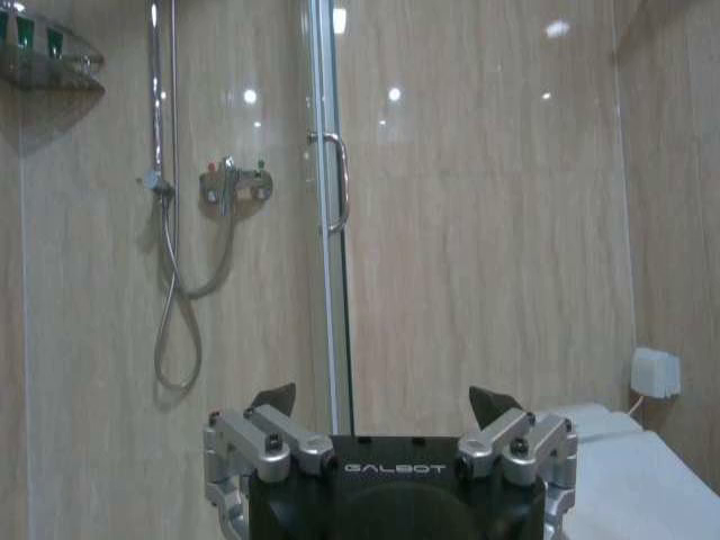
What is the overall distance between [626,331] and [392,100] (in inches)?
39.98

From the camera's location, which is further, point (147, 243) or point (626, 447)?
point (147, 243)

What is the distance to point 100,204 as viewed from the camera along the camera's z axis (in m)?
1.015

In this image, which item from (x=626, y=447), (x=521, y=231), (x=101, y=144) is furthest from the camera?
(x=521, y=231)

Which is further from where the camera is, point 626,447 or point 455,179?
point 455,179

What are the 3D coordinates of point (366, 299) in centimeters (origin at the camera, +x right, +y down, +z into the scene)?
(-0.1, 6.4, 113.9)

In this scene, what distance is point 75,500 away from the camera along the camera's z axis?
0.950 meters

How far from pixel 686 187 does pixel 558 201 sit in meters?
0.350

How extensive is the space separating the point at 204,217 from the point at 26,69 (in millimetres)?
493

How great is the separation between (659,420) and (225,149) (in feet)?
5.051

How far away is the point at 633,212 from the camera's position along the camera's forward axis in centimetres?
130.0

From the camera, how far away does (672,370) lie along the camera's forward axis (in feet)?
3.758

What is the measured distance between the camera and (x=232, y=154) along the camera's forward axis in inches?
43.12

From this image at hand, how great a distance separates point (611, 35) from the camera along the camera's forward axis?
135.3cm

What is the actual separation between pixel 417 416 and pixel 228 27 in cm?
107.3

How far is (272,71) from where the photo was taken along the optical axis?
1.135 metres

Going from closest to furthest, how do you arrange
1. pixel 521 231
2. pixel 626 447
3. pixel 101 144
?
pixel 626 447 → pixel 101 144 → pixel 521 231

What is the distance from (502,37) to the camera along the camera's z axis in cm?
127.9

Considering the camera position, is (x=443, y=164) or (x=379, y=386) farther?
(x=443, y=164)

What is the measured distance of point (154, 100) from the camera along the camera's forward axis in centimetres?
105.7

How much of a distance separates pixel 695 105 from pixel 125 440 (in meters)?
1.792

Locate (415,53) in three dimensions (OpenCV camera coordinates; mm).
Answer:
(163, -546, 1219)

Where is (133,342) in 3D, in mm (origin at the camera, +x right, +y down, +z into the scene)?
(-645, 146, 1004)
